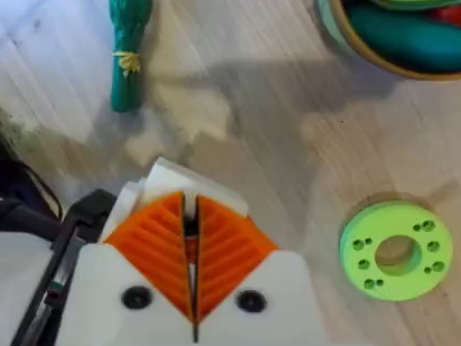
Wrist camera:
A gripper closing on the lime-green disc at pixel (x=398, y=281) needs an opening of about 9 cm.
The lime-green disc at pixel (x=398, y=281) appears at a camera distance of 35 cm.
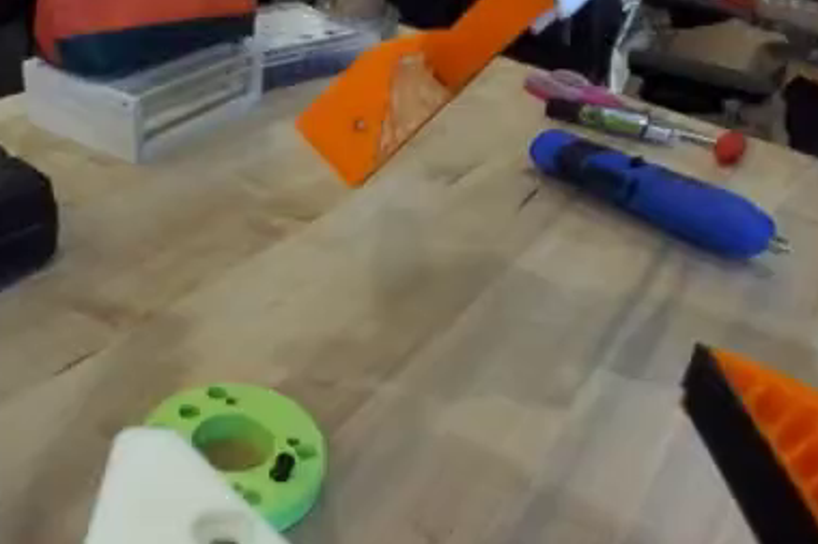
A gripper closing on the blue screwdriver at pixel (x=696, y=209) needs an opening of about 4 cm.
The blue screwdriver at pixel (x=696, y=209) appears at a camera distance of 60 cm.
